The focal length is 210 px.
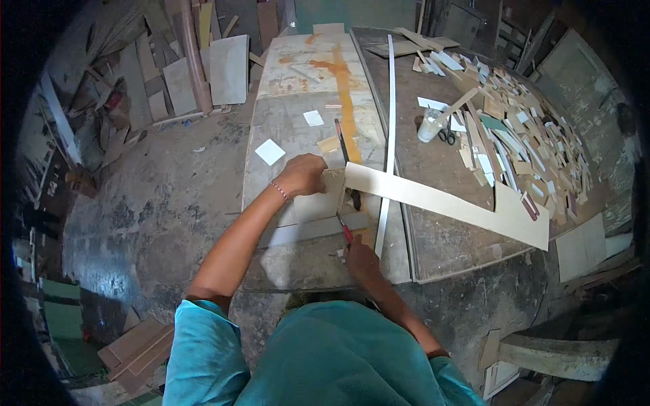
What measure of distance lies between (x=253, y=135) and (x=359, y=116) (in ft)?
1.158

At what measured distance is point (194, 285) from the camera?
0.228 meters

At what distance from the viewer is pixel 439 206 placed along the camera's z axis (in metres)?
0.491

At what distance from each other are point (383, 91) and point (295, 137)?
13.10 inches

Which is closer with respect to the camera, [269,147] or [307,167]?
[307,167]

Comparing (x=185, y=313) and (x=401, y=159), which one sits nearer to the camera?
(x=185, y=313)

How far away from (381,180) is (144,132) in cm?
260.3

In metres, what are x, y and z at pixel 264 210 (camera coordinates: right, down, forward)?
(-0.093, 0.001, 0.287)

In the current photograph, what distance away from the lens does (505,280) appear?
1.194m

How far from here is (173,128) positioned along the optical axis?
153.2 cm

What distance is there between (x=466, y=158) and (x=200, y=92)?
2082 millimetres

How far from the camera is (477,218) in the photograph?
1.571 feet

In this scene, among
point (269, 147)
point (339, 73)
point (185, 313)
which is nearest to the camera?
point (185, 313)

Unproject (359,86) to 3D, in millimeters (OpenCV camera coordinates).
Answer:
(112, -465, 682)

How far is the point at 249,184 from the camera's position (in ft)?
1.860

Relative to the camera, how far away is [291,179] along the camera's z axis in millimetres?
309

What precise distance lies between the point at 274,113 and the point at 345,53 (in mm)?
475

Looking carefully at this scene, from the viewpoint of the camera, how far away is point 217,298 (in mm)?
236

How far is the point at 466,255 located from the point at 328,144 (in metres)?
0.499

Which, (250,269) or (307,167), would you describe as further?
(250,269)

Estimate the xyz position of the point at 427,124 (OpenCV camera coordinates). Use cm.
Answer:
(26.5, -23.0, 48.7)

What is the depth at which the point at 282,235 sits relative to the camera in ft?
1.660

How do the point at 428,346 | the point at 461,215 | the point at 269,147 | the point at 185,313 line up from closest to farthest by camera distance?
the point at 185,313, the point at 428,346, the point at 461,215, the point at 269,147
